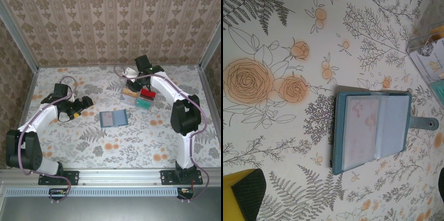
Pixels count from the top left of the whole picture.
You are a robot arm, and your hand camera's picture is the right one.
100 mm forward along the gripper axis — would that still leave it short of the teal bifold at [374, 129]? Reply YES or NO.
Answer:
YES.
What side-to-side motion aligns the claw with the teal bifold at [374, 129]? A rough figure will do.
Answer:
0.03 m to the right.
